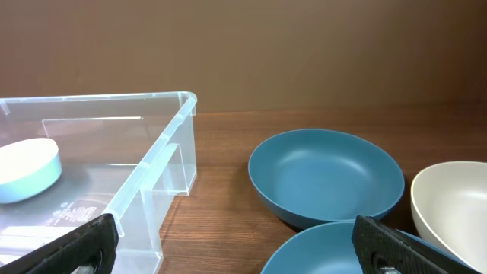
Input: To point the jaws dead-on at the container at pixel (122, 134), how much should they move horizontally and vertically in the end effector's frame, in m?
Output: Go 0.202 m left and 0.099 m down.
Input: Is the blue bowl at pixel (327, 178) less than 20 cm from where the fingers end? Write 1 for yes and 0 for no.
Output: 0
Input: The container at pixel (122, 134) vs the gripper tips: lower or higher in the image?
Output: The container at pixel (122, 134) is higher in the image.
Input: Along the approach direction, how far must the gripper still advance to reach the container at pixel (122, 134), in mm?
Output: Approximately 306 mm.
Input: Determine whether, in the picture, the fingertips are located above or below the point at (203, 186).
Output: In the picture, the fingertips are below the point at (203, 186).
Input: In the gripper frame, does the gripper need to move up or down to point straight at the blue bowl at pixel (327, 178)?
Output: It's down.
